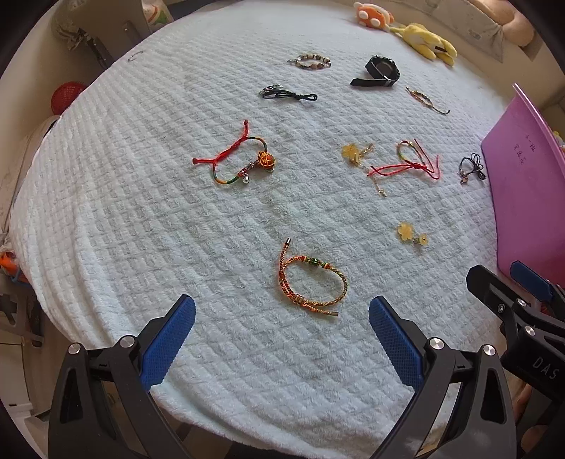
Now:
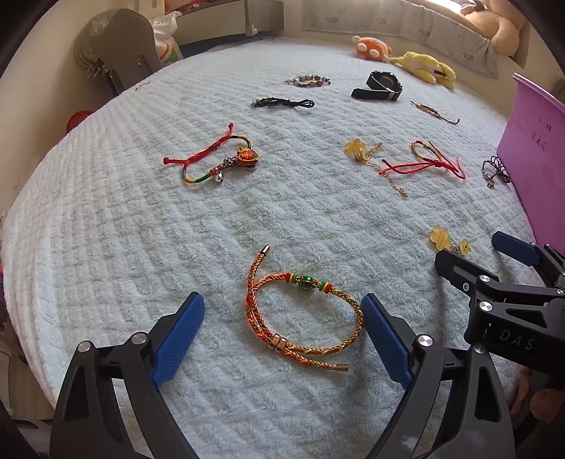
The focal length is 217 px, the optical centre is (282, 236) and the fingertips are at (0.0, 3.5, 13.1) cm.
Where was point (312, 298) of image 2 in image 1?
[317, 271]
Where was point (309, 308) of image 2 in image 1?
[315, 277]
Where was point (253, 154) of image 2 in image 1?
[271, 159]
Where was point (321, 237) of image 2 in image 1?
[323, 230]
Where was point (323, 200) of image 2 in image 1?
[324, 199]
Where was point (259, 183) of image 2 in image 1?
[278, 186]
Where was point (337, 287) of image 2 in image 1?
[332, 265]
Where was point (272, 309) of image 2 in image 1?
[294, 279]
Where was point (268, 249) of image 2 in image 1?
[290, 240]
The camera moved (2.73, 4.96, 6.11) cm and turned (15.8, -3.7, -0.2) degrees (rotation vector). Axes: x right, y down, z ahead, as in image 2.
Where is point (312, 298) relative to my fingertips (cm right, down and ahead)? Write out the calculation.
Match in image 1: (317, 271)
Lens distortion: small
With the camera's turn undone = (317, 271) rotated by (-15.8, 3.7, 0.2) degrees = (335, 338)
Disparity in y = 338 − 298 = 40 px
Pixels from centre = 338 − 236 = 102 px
Depth = (focal length × move down − pixels from centre × move ahead) / disparity = (217 × 4.96 − 102 × 6.11) / 40 = (1076.32 − 623.22) / 40 = 453.1 / 40 = 11.3 cm
Right of the camera = (x − centre x) × depth / focal length = (312 − 282) × 11.3 / 217 = 1.6 cm
Down from the camera = (y − centre y) × depth / focal length = (298 − 236) × 11.3 / 217 = 3.2 cm
From the fingertips = (right, down, depth) − fingertips = (1.6, 3.2, 11.3) − (0.0, 3.5, 13.1) = (1.6, -0.3, -1.8) cm
Is that point where the fingertips would close? yes
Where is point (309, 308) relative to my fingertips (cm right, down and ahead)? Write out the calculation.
Match in image 1: (315, 277)
Lens distortion: small
With the camera's turn undone = (315, 277) rotated by (-15.8, 3.7, 0.2) degrees = (333, 345)
Disparity in y = 345 − 308 = 37 px
Pixels from centre = 345 − 236 = 109 px
Depth = (focal length × move down − pixels from centre × move ahead) / disparity = (217 × 4.96 − 109 × 6.11) / 37 = (1076.32 − 665.99) / 37 = 410.33 / 37 = 11.1 cm
Right of the camera ≈ 1.4 cm
Down from the camera ≈ 3.9 cm
From the fingertips = (right, down, depth) − fingertips = (1.4, 3.9, 11.1) − (0.0, 3.5, 13.1) = (1.4, 0.4, -2.0) cm
Is that point where the fingertips would close? yes
